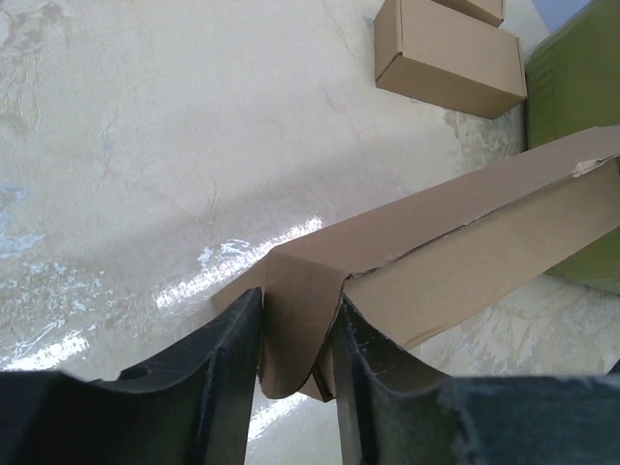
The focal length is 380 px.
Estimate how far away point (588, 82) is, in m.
0.410
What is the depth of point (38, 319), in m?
0.265
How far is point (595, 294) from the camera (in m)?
0.489
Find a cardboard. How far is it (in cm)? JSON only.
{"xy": [440, 57], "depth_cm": 40.9}
